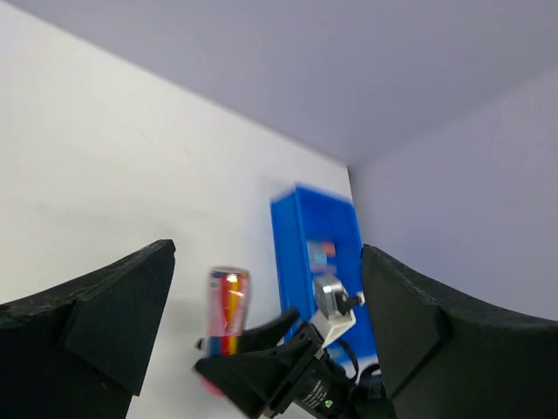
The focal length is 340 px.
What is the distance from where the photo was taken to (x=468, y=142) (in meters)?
0.818

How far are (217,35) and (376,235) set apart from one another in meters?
0.644

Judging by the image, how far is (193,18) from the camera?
0.557 metres

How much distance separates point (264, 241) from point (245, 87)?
0.318 metres

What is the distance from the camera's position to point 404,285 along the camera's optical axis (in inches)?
3.78

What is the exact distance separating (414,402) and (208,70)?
0.675m

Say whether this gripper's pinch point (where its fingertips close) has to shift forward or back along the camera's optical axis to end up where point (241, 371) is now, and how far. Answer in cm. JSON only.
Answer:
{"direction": "forward", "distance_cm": 18.5}

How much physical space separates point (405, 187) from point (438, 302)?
0.894 metres

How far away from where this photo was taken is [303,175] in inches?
34.39

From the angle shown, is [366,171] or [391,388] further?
[366,171]

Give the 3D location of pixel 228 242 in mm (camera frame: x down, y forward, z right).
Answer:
(55, 640, -94)

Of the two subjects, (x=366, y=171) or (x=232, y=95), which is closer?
(x=232, y=95)

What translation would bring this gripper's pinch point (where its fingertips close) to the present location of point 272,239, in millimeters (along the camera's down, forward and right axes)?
(39, 569, -8)

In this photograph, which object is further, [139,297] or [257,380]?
[257,380]

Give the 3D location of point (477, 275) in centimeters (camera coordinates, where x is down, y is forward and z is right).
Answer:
(13.7, 74.2, 43.3)

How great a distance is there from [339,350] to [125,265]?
2.034ft

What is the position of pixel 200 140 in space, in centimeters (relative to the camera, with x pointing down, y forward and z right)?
(-14.4, 68.0, -15.5)

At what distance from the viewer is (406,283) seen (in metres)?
0.096

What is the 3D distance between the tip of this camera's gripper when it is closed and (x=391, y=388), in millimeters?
71

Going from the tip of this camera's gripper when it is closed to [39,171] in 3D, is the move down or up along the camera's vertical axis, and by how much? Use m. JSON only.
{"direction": "up", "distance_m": 0.073}

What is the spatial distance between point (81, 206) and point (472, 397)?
1.734 ft

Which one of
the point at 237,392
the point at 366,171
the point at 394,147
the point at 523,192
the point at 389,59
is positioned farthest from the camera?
the point at 366,171

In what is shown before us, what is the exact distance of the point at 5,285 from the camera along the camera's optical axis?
15.62 inches

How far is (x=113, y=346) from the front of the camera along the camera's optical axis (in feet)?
0.322

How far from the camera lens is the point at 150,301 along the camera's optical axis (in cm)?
12.4

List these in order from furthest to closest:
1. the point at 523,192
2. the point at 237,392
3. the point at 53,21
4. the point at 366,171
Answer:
the point at 366,171, the point at 523,192, the point at 53,21, the point at 237,392

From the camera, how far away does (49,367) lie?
7.1 cm
